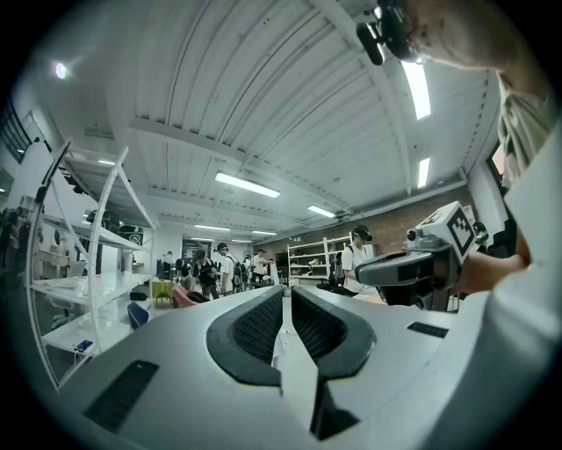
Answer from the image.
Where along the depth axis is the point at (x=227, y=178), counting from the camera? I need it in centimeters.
192.1 centimeters
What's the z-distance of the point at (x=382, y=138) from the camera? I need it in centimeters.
157.3 centimeters
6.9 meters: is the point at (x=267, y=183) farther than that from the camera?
no
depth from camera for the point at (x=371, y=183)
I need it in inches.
110.8 inches
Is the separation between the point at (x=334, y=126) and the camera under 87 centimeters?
no
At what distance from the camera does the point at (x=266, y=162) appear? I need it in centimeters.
216.7 centimeters
